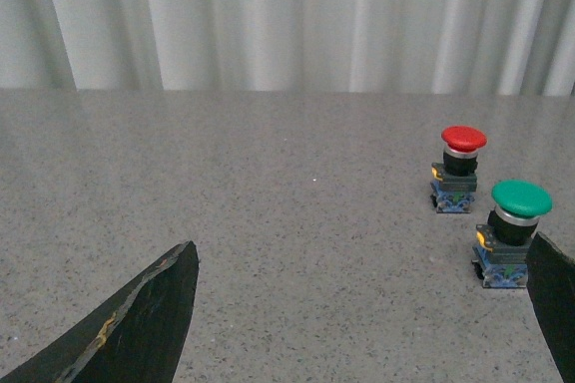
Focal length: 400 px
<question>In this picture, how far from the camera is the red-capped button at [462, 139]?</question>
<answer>Somewhere near 341 mm.</answer>
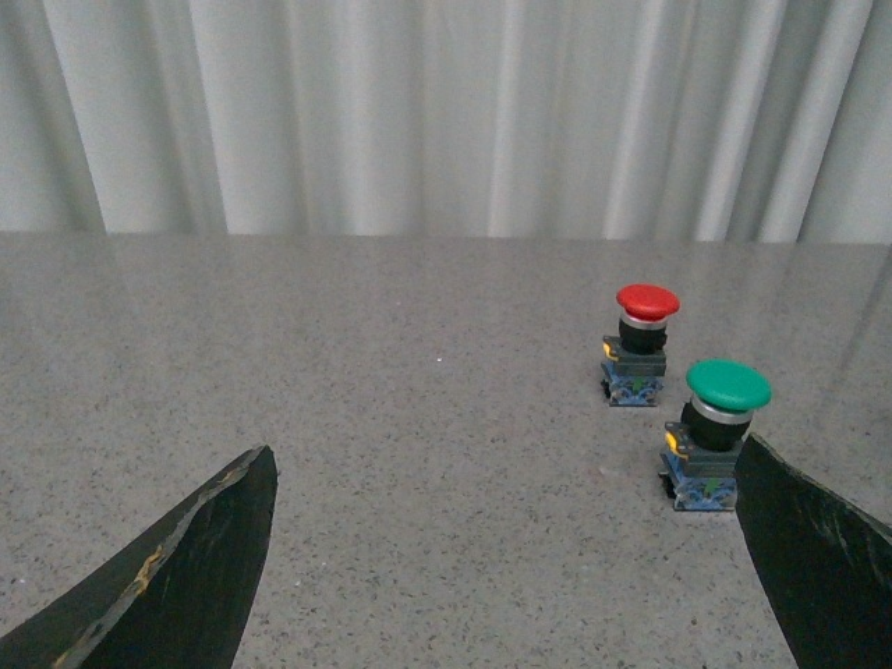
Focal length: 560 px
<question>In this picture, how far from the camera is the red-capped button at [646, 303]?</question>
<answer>Somewhere near 341 mm.</answer>
